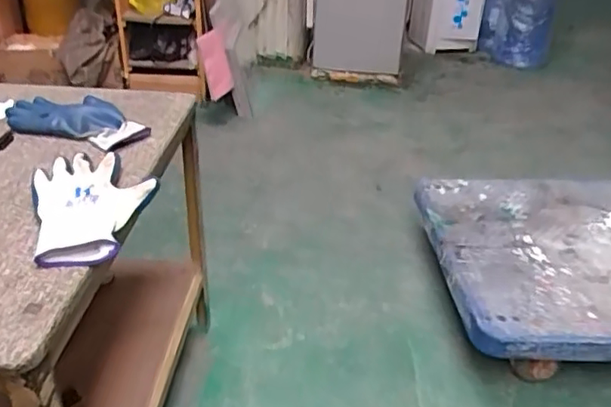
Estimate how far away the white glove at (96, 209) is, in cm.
69.1
